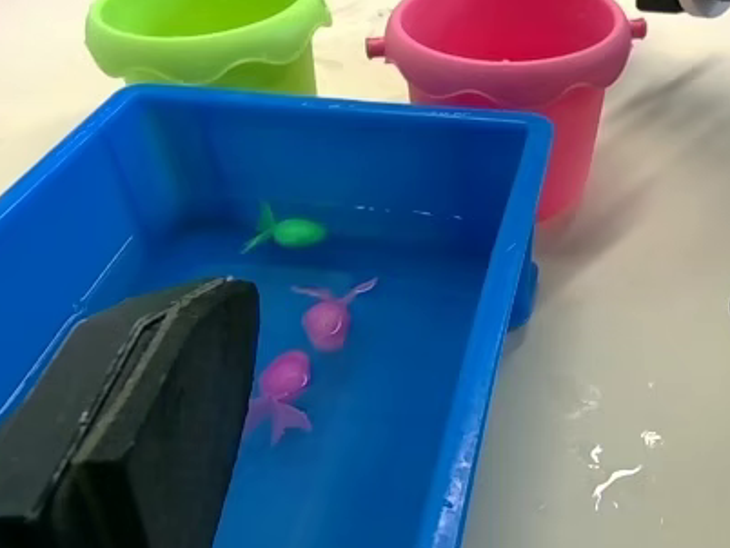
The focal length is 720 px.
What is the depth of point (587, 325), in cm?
30.4
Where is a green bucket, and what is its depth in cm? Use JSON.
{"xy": [158, 40], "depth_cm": 31.1}
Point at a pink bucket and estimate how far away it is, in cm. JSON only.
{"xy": [485, 40], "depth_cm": 37.0}
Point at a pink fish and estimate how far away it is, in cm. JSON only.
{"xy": [284, 381], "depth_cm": 26.3}
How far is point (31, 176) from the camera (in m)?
0.258
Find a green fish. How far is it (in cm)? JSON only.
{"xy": [291, 233], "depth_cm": 32.6}
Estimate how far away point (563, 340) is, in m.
0.298
